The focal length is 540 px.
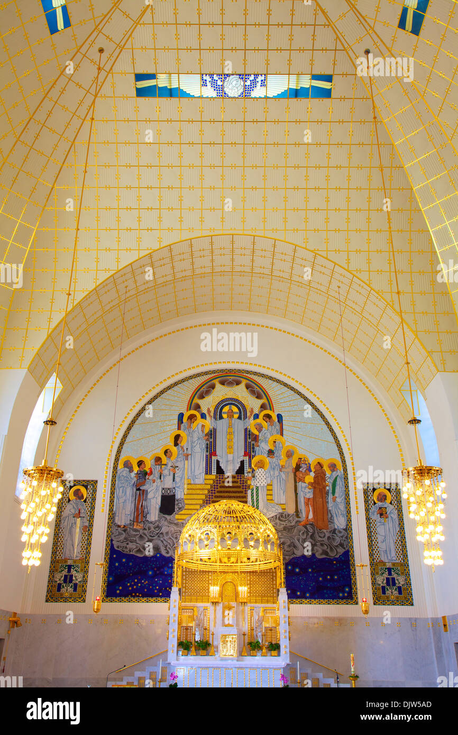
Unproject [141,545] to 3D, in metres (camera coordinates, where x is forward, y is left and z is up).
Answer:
(12.73, 2.06, -4.21)

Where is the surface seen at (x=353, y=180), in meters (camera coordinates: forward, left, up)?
(11.20, -2.57, 3.88)

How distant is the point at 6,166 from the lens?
984 cm

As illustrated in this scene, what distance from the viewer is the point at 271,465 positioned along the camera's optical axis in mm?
13625

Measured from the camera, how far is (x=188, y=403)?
1428 centimetres

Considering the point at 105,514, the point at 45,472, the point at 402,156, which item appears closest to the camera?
the point at 45,472

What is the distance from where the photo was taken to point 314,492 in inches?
523

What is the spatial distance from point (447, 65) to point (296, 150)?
3342 millimetres

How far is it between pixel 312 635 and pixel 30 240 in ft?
33.8

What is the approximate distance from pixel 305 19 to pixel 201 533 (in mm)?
10325

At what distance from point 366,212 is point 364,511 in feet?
22.8

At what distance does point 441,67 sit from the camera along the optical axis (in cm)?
852

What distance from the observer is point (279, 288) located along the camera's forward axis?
13898mm

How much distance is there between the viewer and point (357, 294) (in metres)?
12.3

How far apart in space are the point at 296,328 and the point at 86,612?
28.7 feet

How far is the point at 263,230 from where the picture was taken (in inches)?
453

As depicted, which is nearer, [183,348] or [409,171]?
[409,171]

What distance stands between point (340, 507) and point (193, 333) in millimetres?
5988

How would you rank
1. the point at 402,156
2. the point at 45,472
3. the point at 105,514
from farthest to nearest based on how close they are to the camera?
the point at 105,514 > the point at 402,156 > the point at 45,472

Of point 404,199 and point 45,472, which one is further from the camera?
point 404,199

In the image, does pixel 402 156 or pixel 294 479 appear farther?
pixel 294 479

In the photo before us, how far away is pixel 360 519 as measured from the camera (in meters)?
12.9
